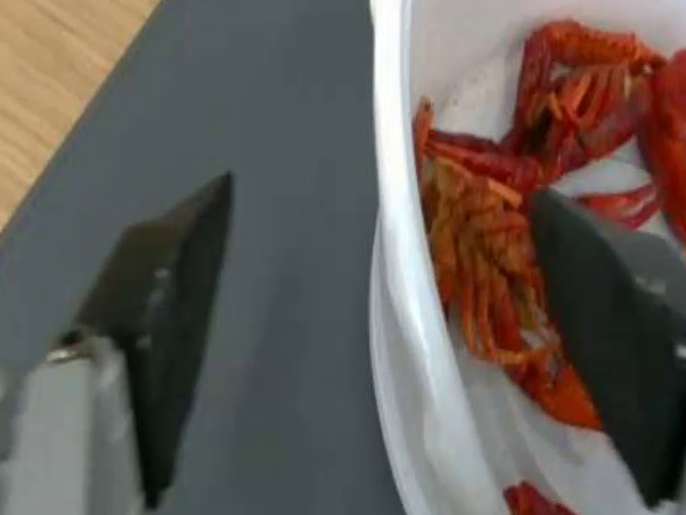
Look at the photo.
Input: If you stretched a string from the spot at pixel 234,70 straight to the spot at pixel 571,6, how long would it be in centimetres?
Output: 12.8 centimetres.
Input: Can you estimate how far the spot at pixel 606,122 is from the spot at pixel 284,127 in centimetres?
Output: 11.2 centimetres.
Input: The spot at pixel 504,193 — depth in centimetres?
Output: 15.7 centimetres.
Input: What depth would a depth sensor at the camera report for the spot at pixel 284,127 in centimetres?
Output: 19.8 centimetres.
